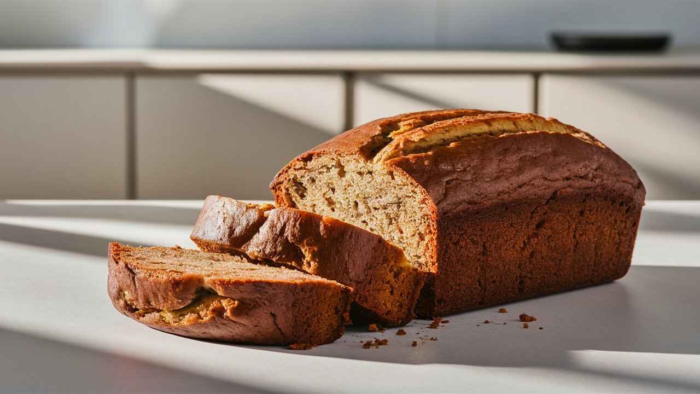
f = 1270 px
the bread slice leaning near x=225, y=297 distance from viewpoint = 55.0 cm
depth at the loaf of banana bread near x=477, y=202 = 63.8 cm
depth to point x=305, y=238 = 58.4 cm
lens-to-point x=291, y=191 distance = 66.2 cm
